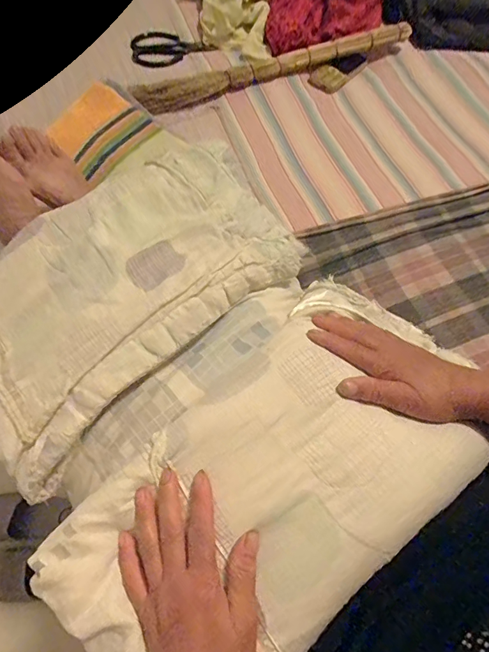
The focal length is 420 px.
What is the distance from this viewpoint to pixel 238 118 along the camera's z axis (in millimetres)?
740

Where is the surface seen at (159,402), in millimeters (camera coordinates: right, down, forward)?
(-84, 77, 415)

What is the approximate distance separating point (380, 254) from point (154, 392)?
40.1 centimetres

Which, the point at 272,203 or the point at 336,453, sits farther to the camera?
the point at 272,203

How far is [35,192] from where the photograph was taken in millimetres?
578

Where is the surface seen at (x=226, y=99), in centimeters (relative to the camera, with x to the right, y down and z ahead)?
(-3.3, -40.8, 74.9)

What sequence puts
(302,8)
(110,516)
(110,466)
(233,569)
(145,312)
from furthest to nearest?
(302,8), (145,312), (110,466), (110,516), (233,569)

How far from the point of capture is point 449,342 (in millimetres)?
586

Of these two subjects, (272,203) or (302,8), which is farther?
(302,8)

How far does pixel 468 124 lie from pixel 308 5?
0.384m

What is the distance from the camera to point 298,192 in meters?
0.680

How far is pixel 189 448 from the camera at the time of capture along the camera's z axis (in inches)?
14.28

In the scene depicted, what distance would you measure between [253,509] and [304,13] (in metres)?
0.887

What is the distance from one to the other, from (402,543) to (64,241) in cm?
45.7

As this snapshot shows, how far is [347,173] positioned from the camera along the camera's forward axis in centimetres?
69.1

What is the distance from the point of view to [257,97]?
0.754 meters

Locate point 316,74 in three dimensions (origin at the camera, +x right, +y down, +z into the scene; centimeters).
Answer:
(13.5, -46.9, 77.8)

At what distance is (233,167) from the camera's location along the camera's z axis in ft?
1.874

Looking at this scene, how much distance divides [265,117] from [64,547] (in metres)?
0.710

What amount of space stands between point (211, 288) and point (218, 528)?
234 mm

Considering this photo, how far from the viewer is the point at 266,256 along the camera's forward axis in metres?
0.478

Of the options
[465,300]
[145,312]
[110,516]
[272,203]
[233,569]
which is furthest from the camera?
[272,203]

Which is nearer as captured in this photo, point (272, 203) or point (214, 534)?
point (214, 534)
